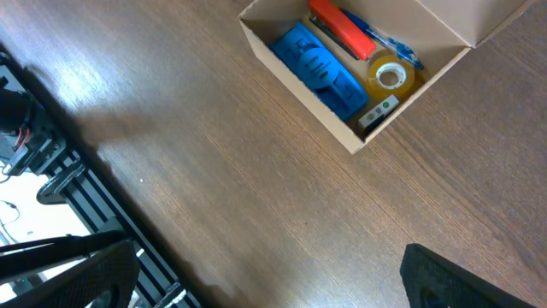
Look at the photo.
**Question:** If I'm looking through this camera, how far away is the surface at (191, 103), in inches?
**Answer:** 16 inches

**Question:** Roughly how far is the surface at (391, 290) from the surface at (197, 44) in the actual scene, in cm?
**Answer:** 43 centimetres

